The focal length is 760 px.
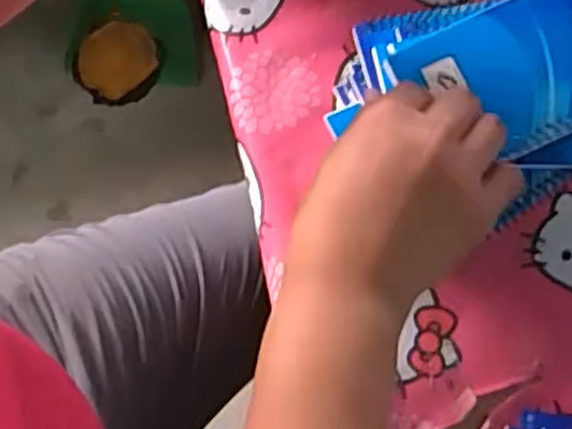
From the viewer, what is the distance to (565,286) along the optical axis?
50.1 centimetres

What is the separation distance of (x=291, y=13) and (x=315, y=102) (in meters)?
0.077

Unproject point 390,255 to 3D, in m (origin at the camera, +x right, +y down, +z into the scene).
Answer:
(0.045, 0.017, 0.335)

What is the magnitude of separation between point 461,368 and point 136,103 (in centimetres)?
93.6

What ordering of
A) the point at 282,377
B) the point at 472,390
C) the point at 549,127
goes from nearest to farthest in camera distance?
the point at 282,377 → the point at 549,127 → the point at 472,390

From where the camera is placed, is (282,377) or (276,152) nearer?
(282,377)

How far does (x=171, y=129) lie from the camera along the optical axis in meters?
1.276

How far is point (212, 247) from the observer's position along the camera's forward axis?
0.578 m

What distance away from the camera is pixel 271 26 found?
547 mm

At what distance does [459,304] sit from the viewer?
1.619ft

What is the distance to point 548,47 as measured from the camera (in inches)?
16.81

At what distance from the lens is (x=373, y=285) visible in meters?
0.333

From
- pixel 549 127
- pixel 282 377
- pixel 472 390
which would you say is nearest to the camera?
pixel 282 377

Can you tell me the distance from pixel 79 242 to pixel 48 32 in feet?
2.870

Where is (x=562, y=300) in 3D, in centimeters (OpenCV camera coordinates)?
(17.6, 5.3, 49.8)

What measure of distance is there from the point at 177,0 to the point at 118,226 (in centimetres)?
78.3

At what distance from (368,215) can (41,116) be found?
3.517 feet

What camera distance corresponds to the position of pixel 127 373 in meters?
0.523

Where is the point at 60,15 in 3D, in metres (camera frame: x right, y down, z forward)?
(-0.402, -0.356, 1.313)

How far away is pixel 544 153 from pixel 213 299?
0.261m

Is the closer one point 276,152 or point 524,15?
point 524,15

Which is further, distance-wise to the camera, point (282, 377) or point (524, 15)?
point (524, 15)

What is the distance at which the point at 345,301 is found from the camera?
1.092ft
